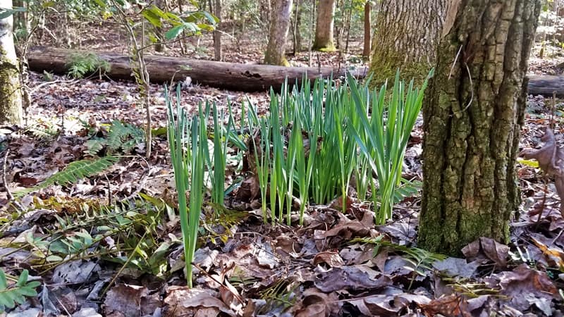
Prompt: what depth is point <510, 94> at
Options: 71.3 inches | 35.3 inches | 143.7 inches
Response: 35.3 inches

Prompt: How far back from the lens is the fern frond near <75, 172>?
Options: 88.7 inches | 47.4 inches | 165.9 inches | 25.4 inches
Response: 47.4 inches

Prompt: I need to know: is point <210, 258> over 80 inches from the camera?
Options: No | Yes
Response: No

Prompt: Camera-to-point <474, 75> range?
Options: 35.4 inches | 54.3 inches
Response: 35.4 inches

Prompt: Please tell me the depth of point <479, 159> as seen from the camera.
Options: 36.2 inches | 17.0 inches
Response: 36.2 inches

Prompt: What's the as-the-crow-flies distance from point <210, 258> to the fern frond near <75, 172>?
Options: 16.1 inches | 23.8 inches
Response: 16.1 inches

